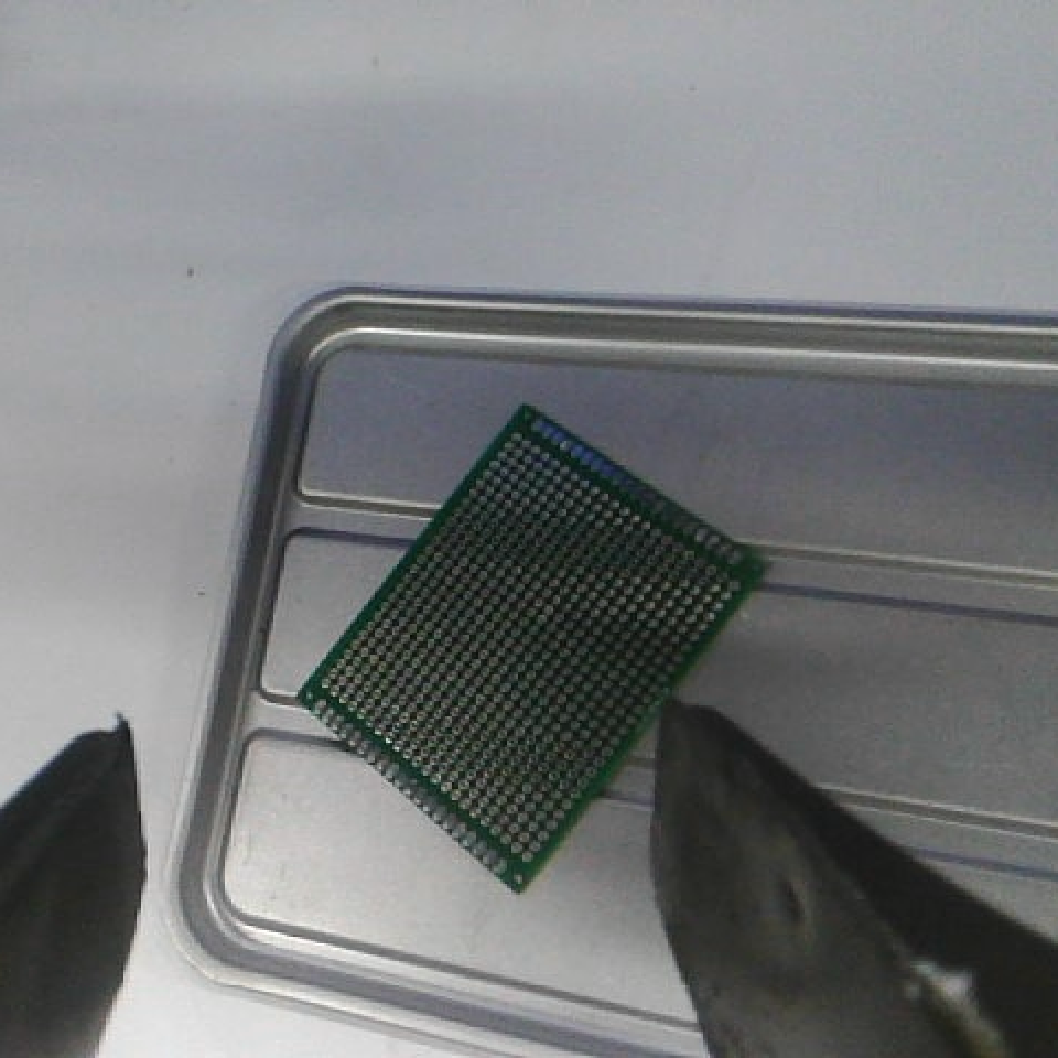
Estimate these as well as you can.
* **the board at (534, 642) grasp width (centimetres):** 8.1
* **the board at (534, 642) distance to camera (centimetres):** 22.2
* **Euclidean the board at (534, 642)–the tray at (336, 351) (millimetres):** 81
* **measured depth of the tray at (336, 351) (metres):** 0.251
